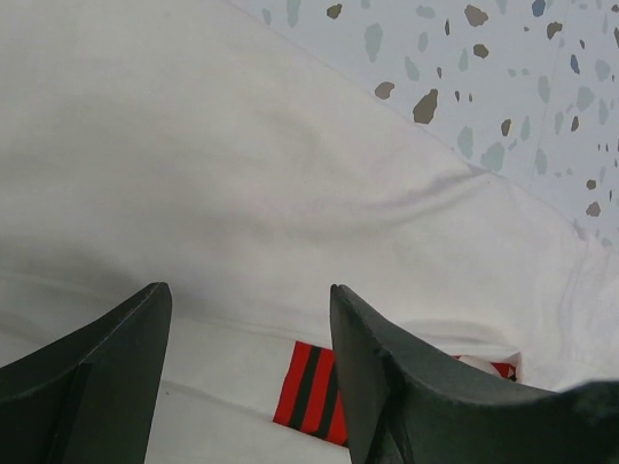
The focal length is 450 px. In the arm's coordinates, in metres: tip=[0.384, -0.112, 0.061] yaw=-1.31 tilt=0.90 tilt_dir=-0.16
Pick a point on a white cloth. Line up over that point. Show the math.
White cloth: pixel (111, 135)
Going straight down, the gripper lands at: (198, 272)
Gap right in the image ≈ -0.036 m
Gap up in the image ≈ 0.055 m
Image right, in the arm's axes = (cos(yaw), sin(yaw)) = (cos(-1.31), sin(-1.31)) = (0.258, -0.966)
Image up, in the arm's axes = (-sin(yaw), cos(yaw)) = (0.966, 0.258)
Move = gap right × image right + gap up × image up = -0.036 × (0.258, -0.966) + 0.055 × (0.966, 0.258) = (0.044, 0.049) m
Target = tip + move = (0.384, -0.112) + (0.044, 0.049) = (0.428, -0.063) m
Distance to move = √(0.044² + 0.049²) = 0.066 m
Lined up to begin with (within 0.02 m)? 0.066 ≥ 0.02, so no
